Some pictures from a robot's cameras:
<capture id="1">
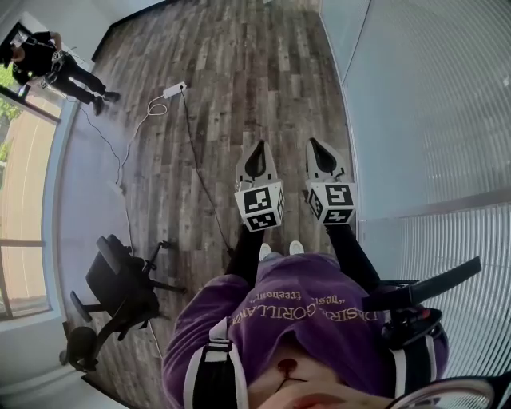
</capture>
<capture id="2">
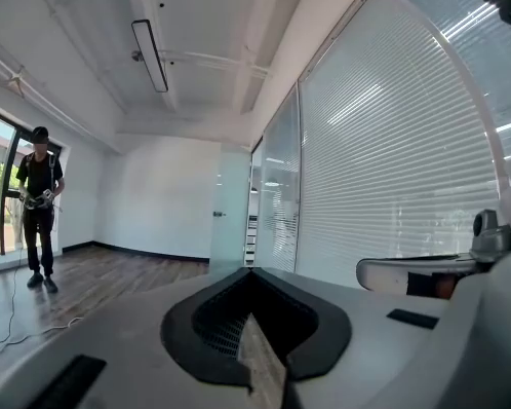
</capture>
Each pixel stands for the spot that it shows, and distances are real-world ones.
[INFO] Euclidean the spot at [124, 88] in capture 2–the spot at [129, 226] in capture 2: 9.2 ft
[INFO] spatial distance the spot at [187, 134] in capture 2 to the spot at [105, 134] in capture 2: 5.6 ft
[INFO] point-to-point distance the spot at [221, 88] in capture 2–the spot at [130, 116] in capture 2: 7.3 ft
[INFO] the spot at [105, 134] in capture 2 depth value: 7.0 ft
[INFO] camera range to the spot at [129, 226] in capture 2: 8.3 ft
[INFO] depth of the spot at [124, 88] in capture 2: 6.5 ft
